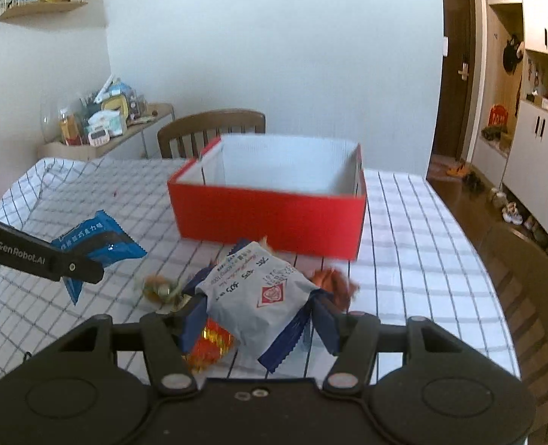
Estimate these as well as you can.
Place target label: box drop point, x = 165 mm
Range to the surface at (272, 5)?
around 94.3 cm
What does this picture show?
A black gripper holds a shiny packet over a covered table with a box and other small items, in a room with a chair and a side counter.
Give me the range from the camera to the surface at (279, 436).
around 4.0 cm
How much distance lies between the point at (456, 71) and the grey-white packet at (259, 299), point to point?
around 316.7 cm
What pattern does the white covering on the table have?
Checked
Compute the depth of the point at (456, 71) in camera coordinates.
around 212.2 cm
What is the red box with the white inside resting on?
The covered table
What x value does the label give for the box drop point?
The label gives an x value of 165 mm.
